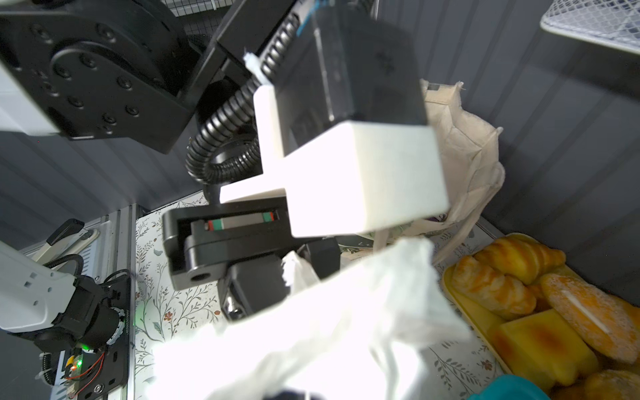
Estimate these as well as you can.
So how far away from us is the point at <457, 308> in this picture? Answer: About 0.393 m
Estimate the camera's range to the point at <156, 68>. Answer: About 0.108 m
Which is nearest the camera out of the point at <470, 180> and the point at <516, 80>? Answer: The point at <470, 180>
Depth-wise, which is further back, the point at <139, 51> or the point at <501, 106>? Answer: The point at <501, 106>
